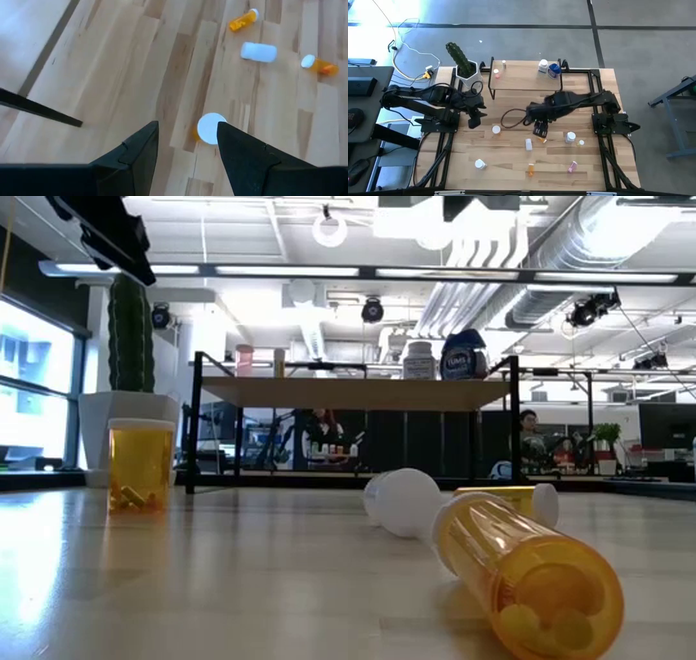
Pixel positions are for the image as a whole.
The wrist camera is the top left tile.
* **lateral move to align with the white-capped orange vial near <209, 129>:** right by 4 centimetres
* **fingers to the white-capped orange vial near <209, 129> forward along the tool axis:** 13 centimetres
